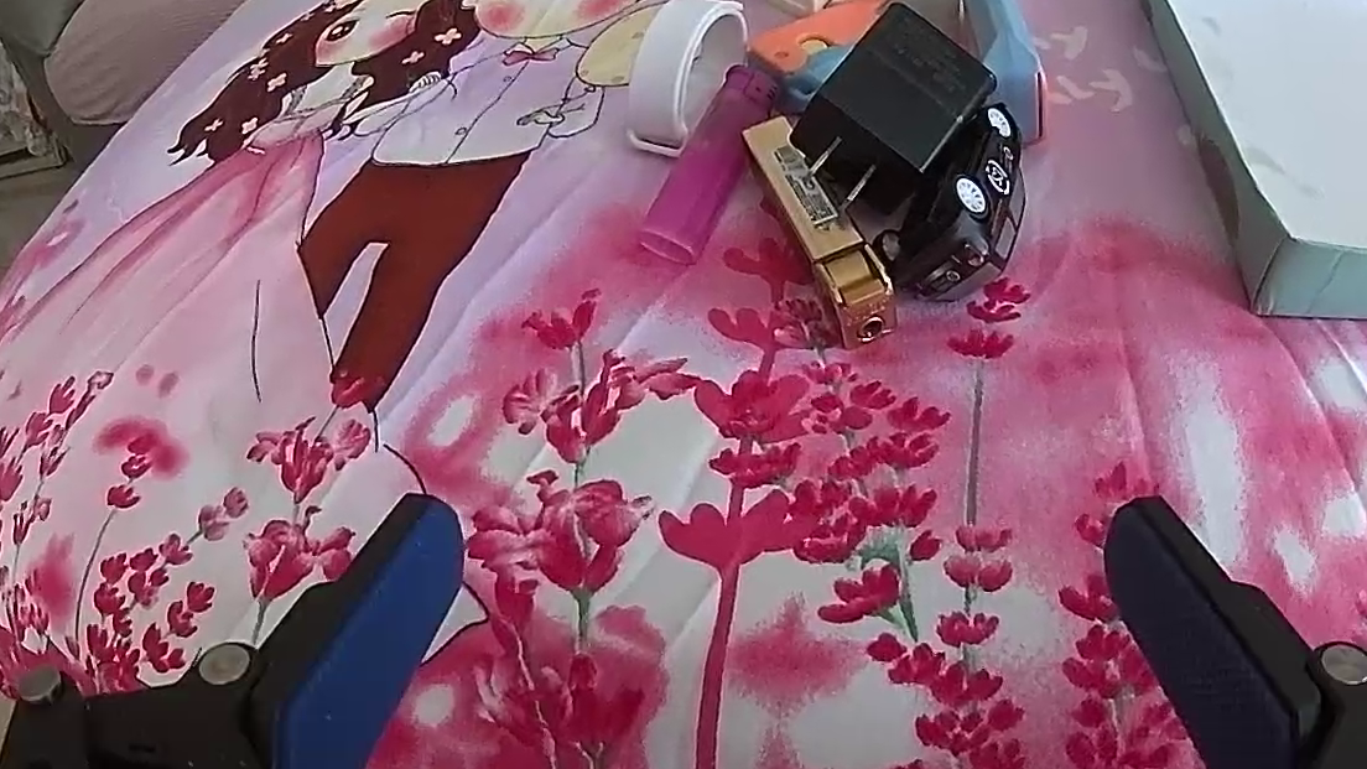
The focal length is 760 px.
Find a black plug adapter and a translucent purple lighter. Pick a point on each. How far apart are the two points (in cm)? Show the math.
Black plug adapter: at (903, 94), depth ~ 20.7 cm
Translucent purple lighter: at (682, 218), depth ~ 22.7 cm
Difference across the image ~ 7.2 cm
Depth difference = 22.7 - 20.7 = 2.0 cm
Distance = sqrt(difference across the image**2 + depth difference**2) = sqrt(7.2**2 + 2.0**2) = 7.5 cm
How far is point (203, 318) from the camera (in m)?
0.23
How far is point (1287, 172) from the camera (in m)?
0.22
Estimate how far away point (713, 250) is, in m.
0.23
